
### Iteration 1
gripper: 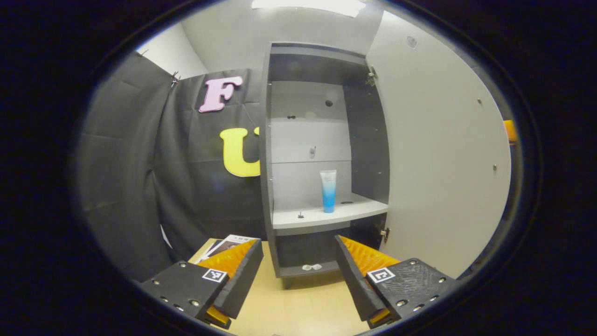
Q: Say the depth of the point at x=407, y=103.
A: 27.1 cm
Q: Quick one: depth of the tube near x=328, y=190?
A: 40.8 cm
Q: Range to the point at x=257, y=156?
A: 81.7 cm
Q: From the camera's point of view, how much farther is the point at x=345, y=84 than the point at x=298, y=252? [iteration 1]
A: 14.0 cm

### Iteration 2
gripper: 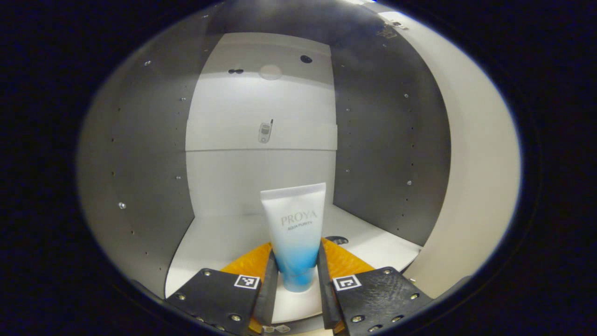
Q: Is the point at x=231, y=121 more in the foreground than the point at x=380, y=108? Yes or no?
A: No

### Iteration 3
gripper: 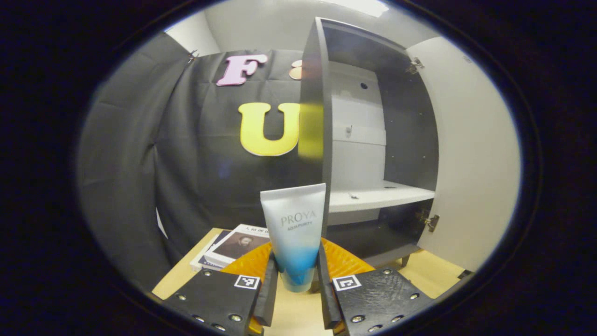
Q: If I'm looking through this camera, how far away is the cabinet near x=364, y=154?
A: 55.1 cm
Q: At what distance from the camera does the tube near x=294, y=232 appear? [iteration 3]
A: 9.3 cm
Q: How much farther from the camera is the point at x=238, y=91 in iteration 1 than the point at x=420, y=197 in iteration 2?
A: 67.9 cm
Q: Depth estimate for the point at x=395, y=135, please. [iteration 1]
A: 34.7 cm
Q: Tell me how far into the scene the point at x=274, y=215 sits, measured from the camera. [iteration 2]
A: 8.4 cm
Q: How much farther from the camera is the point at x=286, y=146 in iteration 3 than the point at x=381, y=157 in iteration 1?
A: 23.9 cm
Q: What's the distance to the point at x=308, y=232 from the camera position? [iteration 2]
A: 9.4 cm
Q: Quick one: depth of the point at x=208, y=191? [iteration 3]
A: 64.2 cm
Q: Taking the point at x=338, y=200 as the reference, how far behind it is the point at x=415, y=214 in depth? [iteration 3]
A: 8.0 cm
